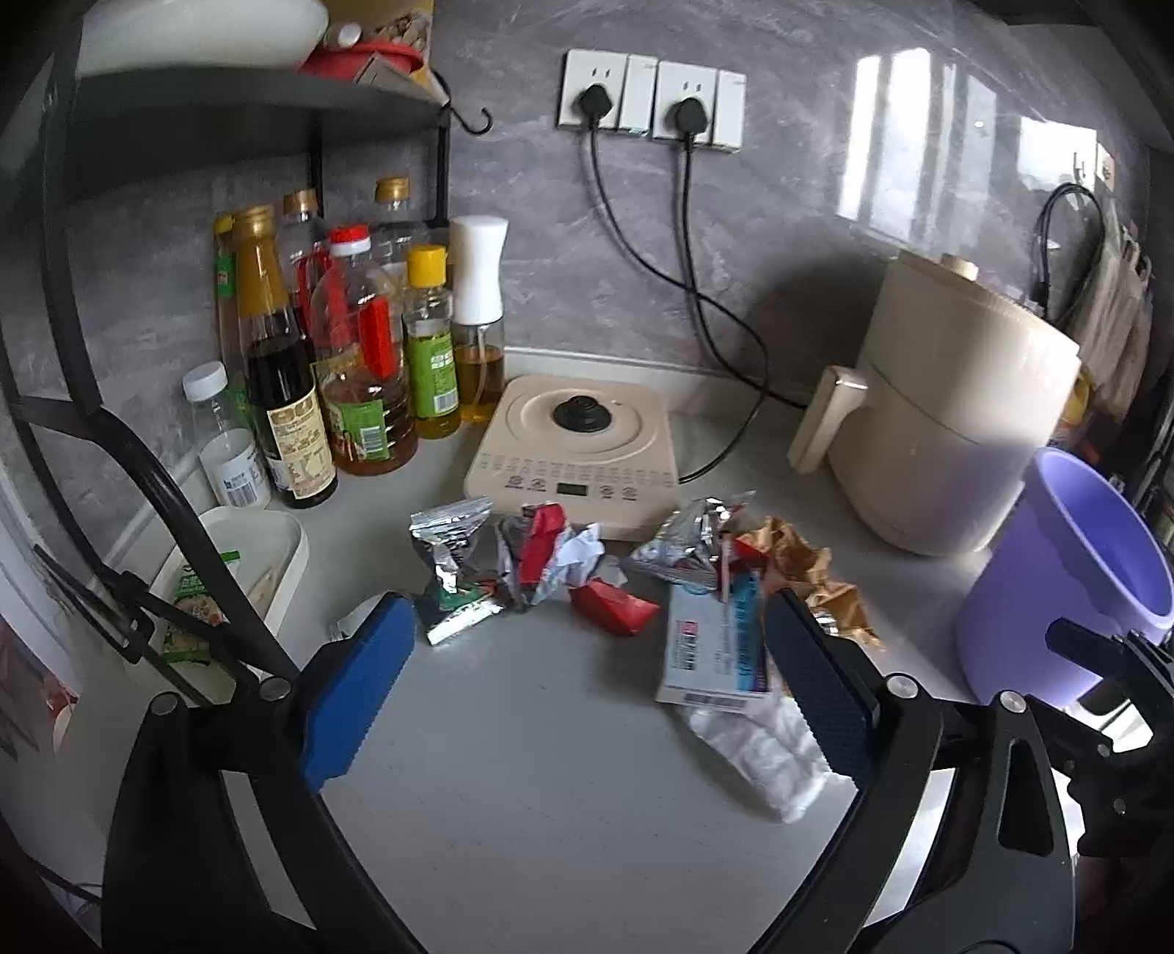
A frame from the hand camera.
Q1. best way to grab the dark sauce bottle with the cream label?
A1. Close the jaws gently around its body and keep it upright, since it looks like glass and stands close to other bottles.

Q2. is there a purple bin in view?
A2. Yes, on the right.

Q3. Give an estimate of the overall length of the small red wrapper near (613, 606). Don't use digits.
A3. five centimetres

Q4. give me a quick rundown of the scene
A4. A kitchen counter against a grey marbled wall, with bottles on the left, a cream hob at the back and an air-fryer-like appliance on the right. Crumpled wrappers, foil and a small white and blue box are scattered in the middle. A purple bin sits at the right, and two black gripper jaws with blue pads reach in from the bottom.

